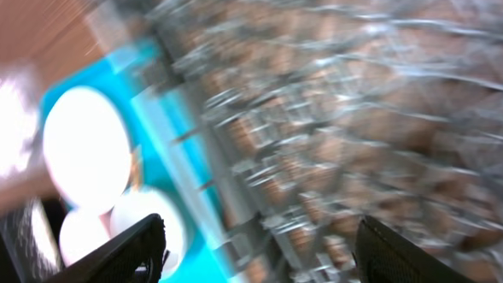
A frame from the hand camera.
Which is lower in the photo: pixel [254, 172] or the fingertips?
The fingertips.
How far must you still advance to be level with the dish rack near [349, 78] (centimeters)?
Around 19.7 cm.
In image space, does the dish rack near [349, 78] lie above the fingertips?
Yes.
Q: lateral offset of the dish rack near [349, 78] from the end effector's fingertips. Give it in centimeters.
Right: 8.8 cm.
